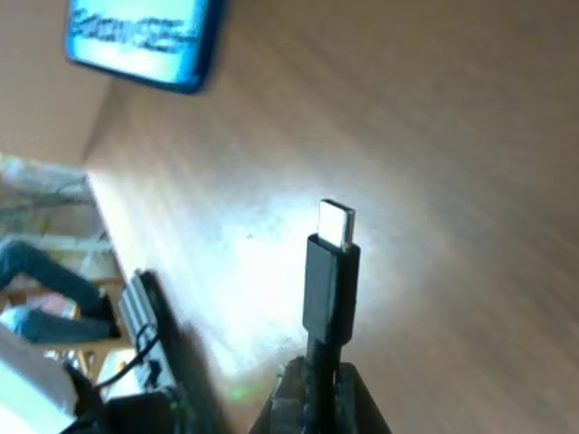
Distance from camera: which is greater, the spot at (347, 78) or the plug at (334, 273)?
spot at (347, 78)

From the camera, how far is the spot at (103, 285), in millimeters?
2067

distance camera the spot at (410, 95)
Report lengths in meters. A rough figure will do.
0.36

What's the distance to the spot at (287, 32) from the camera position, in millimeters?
478

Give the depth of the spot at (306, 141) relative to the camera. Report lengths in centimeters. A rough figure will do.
44

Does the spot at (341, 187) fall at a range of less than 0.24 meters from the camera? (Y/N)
N

